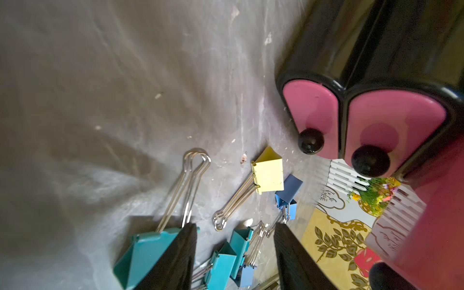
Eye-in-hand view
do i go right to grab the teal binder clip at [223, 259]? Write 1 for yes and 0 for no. 0
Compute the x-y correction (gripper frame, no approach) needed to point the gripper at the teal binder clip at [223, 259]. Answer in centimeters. 1.1 centimeters to the left and 9.8 centimeters down
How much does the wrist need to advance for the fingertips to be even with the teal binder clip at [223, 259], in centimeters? 3.9 centimeters
